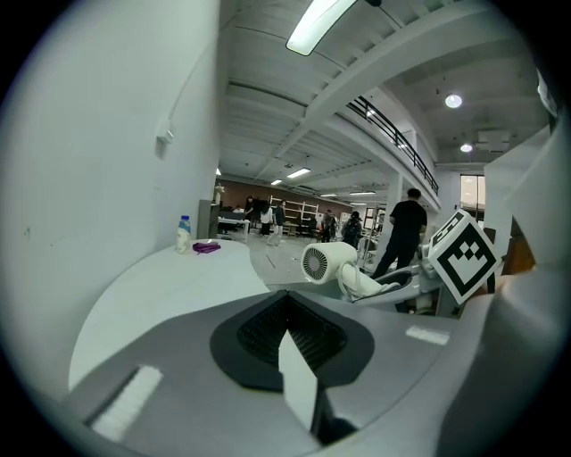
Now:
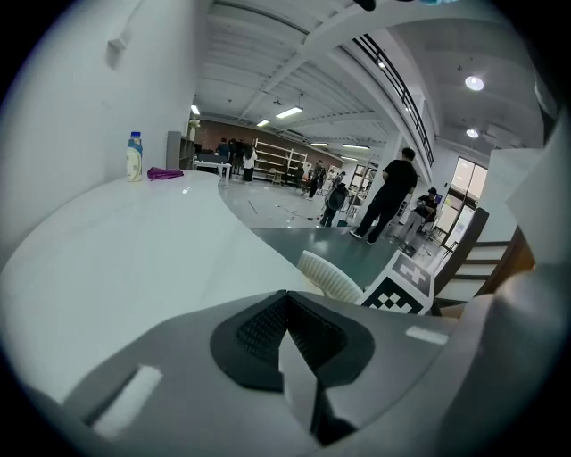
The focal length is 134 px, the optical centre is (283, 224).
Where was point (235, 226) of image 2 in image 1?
hidden
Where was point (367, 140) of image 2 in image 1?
[371, 185]
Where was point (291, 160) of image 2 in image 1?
[303, 212]
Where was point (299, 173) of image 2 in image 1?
[312, 224]
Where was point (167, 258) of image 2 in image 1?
hidden
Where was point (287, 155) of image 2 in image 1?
[300, 208]
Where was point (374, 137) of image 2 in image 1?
[377, 181]
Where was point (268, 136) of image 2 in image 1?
[282, 192]
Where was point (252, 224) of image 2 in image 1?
[271, 279]
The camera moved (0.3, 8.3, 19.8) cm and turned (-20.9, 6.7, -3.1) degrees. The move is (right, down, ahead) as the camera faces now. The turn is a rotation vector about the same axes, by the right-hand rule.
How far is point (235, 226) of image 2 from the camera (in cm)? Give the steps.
In image 1: hidden, so can't triangulate
Depth ≈ 27.9 cm
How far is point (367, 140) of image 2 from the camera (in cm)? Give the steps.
In image 1: (371, 185)
Lens distortion: too large to triangulate
Depth ≈ 376.4 cm
